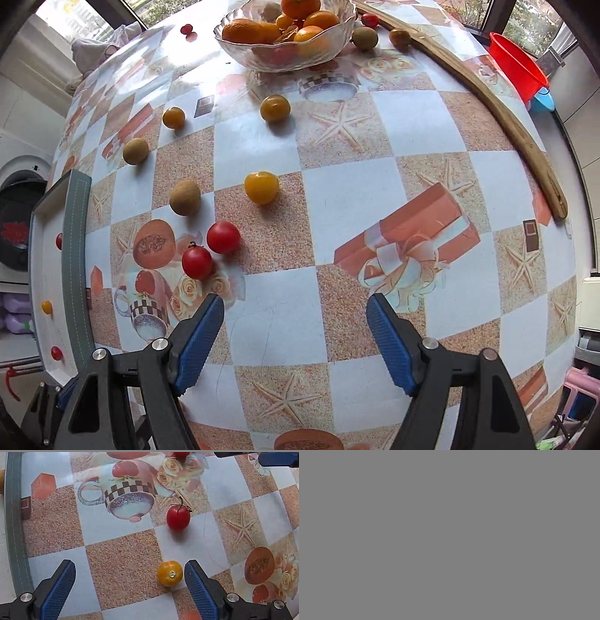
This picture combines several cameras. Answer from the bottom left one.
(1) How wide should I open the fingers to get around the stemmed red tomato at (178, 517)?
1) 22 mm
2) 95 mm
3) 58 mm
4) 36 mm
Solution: 1) 22 mm
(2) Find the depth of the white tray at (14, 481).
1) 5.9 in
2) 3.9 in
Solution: 1) 5.9 in
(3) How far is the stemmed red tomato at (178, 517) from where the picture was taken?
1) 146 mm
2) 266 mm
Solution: 1) 146 mm
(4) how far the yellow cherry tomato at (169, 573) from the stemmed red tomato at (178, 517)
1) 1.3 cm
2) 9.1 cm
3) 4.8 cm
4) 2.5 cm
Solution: 3) 4.8 cm
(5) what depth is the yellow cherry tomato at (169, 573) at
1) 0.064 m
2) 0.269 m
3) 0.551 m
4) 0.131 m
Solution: 4) 0.131 m
